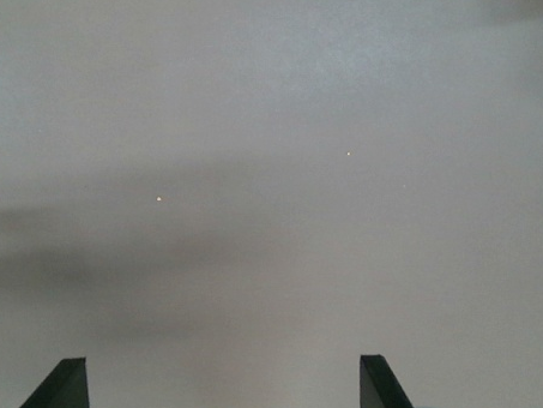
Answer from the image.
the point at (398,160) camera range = 58.1 cm
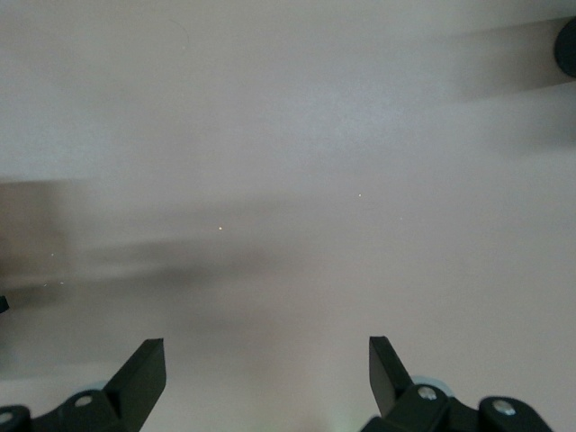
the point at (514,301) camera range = 61.2 cm
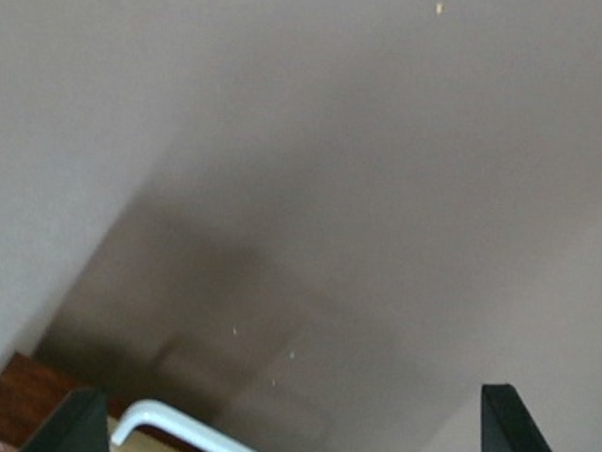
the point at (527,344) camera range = 56.6 cm
